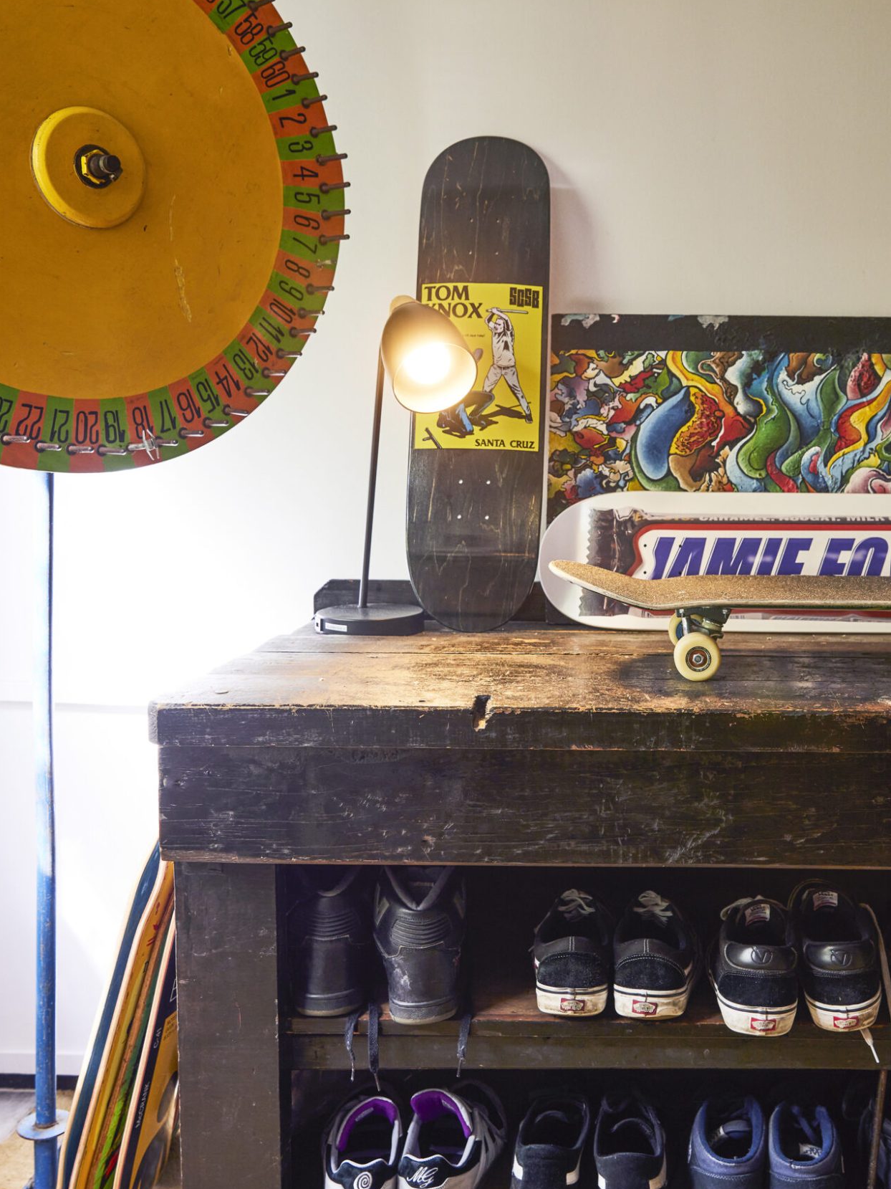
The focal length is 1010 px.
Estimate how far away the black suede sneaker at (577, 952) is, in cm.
130.7
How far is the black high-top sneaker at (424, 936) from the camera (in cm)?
131.2
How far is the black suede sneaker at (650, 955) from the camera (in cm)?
130.3
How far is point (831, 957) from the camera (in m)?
1.290
